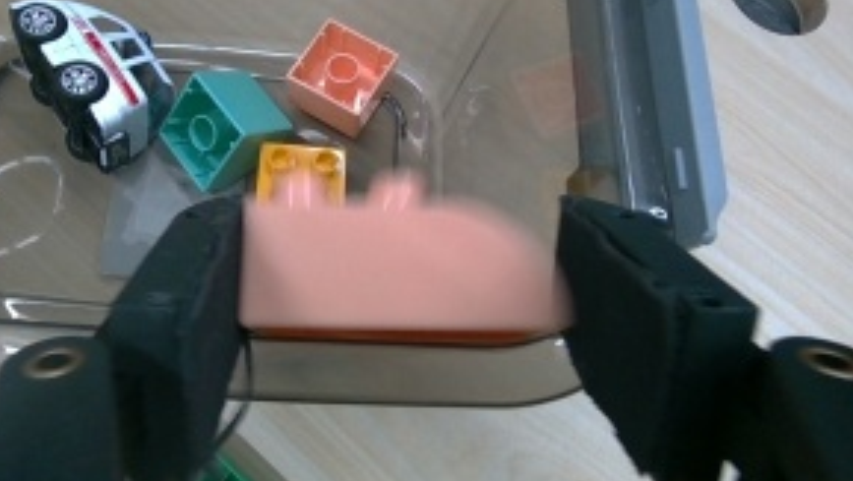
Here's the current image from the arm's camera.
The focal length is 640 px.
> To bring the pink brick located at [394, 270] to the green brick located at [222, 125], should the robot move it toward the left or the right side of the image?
left
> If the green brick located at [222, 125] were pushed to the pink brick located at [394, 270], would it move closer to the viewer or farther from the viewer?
closer
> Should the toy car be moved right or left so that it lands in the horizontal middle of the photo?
right
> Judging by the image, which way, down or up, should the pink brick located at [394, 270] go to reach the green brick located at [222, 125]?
up
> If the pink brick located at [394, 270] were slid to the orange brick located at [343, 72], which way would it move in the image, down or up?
up
